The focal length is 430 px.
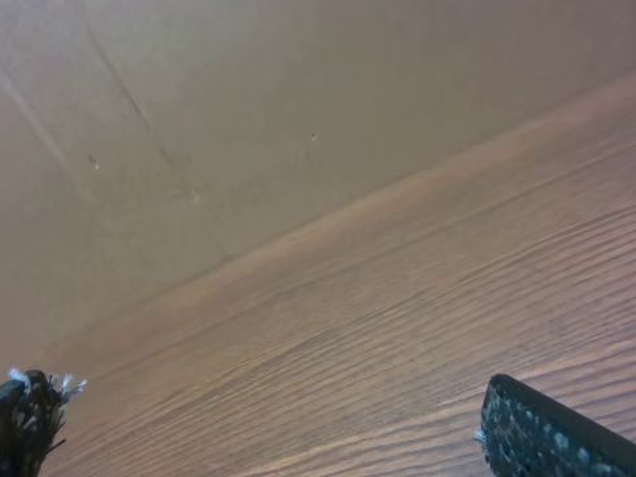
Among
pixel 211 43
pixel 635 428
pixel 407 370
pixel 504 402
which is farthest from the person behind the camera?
pixel 211 43

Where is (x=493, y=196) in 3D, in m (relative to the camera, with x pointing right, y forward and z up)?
(0.187, 0.480, 0.045)

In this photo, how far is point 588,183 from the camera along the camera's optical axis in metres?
0.428

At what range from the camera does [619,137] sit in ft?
1.547

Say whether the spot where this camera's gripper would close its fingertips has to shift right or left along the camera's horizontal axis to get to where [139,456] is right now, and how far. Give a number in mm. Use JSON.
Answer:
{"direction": "left", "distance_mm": 153}

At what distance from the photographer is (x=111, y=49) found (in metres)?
0.527

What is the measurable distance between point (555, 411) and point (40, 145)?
67.5 centimetres

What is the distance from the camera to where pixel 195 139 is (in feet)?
1.912

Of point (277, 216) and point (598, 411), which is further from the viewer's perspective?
point (277, 216)

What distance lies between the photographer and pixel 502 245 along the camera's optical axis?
40.6 centimetres

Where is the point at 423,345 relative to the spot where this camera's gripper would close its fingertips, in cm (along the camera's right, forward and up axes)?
(9.1, 25.3, -4.9)

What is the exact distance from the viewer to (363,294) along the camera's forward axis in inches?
17.20

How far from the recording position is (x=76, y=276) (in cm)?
65.6

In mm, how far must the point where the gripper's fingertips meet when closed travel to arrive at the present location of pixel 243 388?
324

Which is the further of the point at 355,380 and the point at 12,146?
the point at 12,146

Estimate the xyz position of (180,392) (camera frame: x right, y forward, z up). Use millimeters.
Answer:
(-141, 430, -159)

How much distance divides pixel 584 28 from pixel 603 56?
0.046 meters

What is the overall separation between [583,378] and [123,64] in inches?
22.81

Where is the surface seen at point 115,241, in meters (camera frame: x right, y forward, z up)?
(-0.313, 0.637, -0.005)

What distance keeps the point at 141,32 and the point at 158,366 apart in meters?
0.417

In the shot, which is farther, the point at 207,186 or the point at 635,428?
the point at 207,186

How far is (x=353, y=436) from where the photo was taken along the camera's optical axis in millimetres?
304

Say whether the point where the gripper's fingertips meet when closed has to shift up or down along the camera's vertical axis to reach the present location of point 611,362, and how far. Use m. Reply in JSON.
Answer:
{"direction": "down", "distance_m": 0.040}

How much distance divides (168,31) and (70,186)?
0.869 ft

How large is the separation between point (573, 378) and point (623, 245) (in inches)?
5.15

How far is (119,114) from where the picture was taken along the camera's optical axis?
0.561 m

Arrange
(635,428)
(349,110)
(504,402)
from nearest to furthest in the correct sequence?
1. (504,402)
2. (635,428)
3. (349,110)
